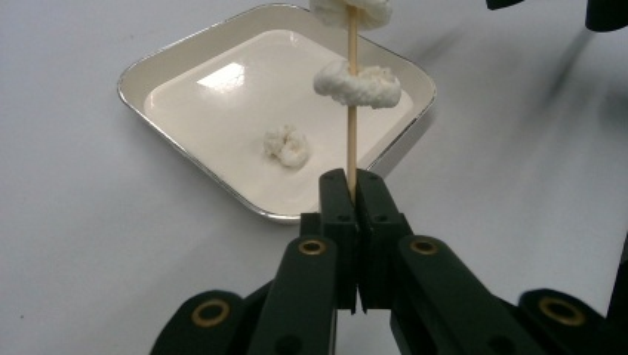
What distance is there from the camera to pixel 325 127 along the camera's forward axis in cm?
19.5

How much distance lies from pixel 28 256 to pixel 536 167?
267 mm

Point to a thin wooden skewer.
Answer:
(353, 139)

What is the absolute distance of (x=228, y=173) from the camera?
0.554ft

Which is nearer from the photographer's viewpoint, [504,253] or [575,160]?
[504,253]

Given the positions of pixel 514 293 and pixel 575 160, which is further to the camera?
pixel 575 160

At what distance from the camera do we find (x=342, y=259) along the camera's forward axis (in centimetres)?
7.6

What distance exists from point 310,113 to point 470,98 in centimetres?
11.8

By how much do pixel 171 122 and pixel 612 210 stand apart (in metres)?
0.26

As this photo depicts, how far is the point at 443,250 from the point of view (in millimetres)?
67

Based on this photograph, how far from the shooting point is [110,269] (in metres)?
0.14

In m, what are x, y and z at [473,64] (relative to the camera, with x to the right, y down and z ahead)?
(0.127, -0.091, 0.255)

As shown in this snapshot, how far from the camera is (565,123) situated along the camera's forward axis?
220mm

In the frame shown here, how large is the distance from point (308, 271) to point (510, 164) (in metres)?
0.18

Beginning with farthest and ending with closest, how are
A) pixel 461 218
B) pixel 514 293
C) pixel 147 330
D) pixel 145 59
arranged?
pixel 145 59
pixel 461 218
pixel 514 293
pixel 147 330

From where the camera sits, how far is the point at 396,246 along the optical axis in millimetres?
70

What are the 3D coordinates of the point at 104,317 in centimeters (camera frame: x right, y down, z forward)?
(-8.3, 5.5, 12.6)

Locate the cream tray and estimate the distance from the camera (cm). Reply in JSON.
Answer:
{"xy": [178, 45], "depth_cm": 20.4}

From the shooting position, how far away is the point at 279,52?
237 mm
